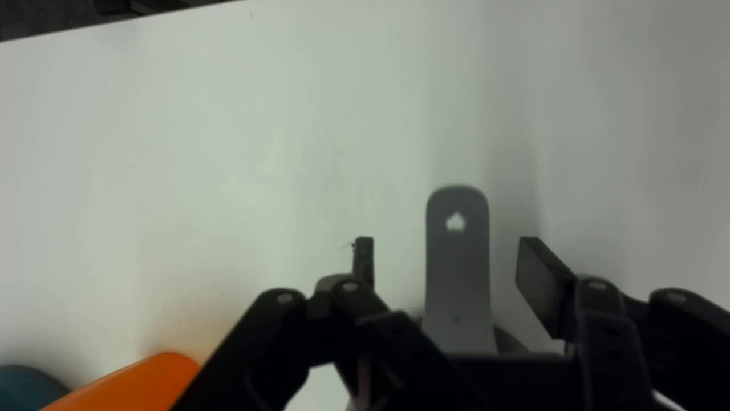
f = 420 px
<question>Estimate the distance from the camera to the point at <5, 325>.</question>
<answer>It's about 0.282 metres away.</answer>
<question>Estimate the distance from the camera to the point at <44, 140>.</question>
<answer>It's about 0.258 metres away.</answer>
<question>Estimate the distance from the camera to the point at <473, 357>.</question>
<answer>It's about 0.099 metres away.</answer>
